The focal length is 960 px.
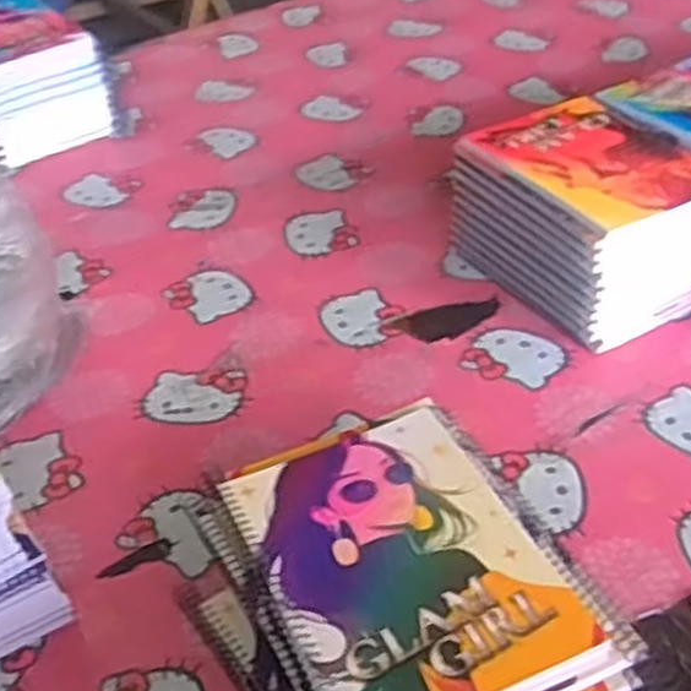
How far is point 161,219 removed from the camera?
41.04 inches

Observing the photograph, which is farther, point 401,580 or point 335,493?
point 335,493

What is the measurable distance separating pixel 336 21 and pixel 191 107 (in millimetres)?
337

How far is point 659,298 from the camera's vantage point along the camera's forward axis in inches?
32.79

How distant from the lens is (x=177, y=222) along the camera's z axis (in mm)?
1038

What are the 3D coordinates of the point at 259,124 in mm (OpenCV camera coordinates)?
(-108, -277, 1212)

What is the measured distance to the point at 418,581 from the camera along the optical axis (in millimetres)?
532

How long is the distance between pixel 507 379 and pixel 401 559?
0.299 m

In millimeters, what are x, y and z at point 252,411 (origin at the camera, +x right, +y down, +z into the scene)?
(-76, 54, 789)

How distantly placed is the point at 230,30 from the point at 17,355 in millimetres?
912

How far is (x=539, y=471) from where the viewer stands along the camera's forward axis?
724 mm

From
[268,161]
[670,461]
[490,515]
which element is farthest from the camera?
[268,161]

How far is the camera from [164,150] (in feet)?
3.847

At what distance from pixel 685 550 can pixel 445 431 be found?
0.636 ft

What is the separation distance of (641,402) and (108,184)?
650 mm

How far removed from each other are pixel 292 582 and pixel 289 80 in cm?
92.1

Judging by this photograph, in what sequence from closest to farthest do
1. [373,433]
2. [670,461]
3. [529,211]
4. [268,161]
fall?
[373,433]
[670,461]
[529,211]
[268,161]

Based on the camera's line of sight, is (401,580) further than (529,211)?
No

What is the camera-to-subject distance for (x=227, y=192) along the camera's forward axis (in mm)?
1076

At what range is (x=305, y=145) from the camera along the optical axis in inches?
45.66

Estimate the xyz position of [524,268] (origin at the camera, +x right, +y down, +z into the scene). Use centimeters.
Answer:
(15.9, -6.8, 86.0)

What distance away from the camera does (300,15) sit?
1.513m
